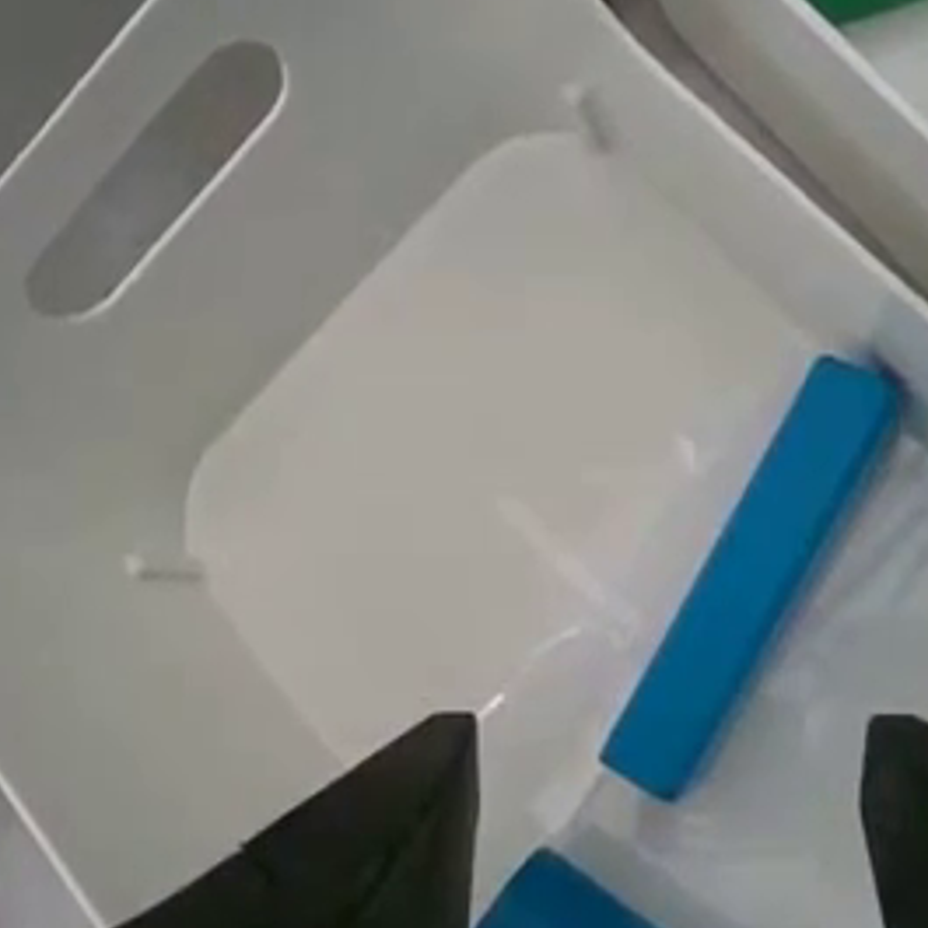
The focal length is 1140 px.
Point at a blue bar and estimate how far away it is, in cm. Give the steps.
Pixel: (754, 576)
Edges: (641, 785), (872, 368)
Apparent size = √((872 − 641)² + (785 − 368)²) = 477 px
True size ≈ 7.9 cm
Distance = focal length × true size ÷ apparent size = 1140 × 7.9 ÷ 477 = 18.9 cm
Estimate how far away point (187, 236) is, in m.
0.197
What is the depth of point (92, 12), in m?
1.299
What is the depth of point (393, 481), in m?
0.232
